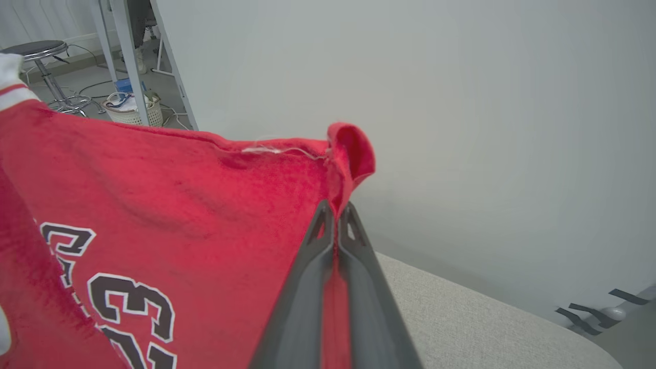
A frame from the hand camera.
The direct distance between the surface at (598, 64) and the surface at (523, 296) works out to 51.1 cm.
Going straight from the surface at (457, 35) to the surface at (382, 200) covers 36.6 cm.
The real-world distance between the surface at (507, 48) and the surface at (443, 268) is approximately 51.3 cm.
